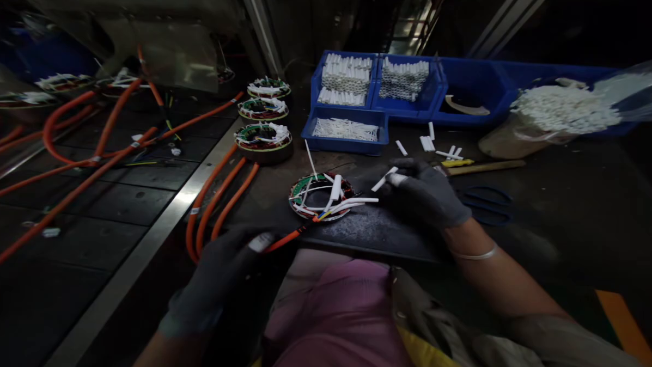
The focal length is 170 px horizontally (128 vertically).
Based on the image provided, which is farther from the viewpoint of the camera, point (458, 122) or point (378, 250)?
point (458, 122)

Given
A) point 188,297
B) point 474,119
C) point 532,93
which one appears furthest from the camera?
point 474,119

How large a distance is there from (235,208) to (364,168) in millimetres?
307

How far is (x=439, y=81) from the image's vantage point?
1.292 feet

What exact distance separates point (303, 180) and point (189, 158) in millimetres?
335

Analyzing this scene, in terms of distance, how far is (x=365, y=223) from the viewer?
0.340 m

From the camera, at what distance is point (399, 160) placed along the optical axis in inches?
10.77

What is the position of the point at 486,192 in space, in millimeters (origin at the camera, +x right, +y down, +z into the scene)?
(355, 28, 353)

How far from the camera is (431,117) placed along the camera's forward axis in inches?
16.50

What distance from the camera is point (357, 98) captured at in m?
0.462

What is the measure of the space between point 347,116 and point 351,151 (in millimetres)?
151

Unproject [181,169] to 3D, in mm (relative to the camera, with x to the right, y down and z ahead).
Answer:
(-352, -47, 441)

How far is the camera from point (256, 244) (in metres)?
0.241

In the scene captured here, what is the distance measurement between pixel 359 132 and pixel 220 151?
0.360 m

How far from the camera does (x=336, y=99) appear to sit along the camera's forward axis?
456mm

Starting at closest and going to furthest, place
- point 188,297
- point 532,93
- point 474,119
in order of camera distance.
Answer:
point 188,297
point 532,93
point 474,119

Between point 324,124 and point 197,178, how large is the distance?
35.6 cm

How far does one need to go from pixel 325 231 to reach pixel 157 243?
32.1 centimetres

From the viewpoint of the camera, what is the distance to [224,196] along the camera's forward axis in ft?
1.279

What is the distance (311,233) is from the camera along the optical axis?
0.340 metres

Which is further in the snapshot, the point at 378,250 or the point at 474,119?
the point at 474,119

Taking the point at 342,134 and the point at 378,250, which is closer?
the point at 378,250

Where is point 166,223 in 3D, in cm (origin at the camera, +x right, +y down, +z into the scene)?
(-32.7, 11.0, 37.3)
